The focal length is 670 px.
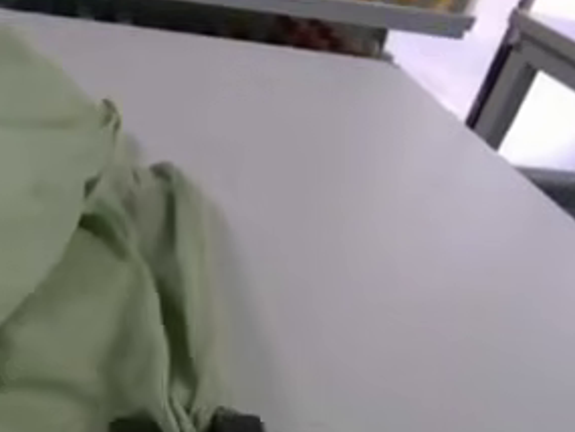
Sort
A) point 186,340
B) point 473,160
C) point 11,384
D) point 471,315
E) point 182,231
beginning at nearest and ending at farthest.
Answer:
point 11,384 < point 186,340 < point 182,231 < point 471,315 < point 473,160

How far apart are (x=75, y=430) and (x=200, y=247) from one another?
0.107 metres

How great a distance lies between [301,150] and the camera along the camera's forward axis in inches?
19.32

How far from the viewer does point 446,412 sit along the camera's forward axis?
0.969 ft

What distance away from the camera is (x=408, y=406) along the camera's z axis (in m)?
0.291

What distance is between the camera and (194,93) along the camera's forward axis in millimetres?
527

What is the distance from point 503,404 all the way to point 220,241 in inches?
6.21

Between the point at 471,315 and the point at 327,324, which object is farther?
the point at 471,315

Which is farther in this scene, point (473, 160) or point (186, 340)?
point (473, 160)

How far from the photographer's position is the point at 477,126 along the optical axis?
1285mm

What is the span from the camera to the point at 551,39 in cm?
112.2

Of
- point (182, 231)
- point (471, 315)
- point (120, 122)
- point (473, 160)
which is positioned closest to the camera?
point (182, 231)

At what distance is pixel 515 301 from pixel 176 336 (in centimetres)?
21.0

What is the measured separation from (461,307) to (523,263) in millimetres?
80

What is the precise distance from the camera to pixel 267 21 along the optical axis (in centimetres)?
143.1

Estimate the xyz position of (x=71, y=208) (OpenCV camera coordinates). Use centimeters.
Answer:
(-10.2, -0.4, 30.6)

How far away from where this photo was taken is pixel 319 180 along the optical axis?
457mm

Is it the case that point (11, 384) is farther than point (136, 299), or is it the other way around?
point (136, 299)

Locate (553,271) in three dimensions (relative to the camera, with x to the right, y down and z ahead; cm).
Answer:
(15.7, 3.5, 43.2)

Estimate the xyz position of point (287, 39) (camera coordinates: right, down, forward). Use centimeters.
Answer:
(-0.8, -35.7, 142.9)

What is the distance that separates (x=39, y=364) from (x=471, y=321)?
0.732 feet

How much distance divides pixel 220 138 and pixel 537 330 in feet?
0.763

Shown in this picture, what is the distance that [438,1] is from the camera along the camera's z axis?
131.6 centimetres
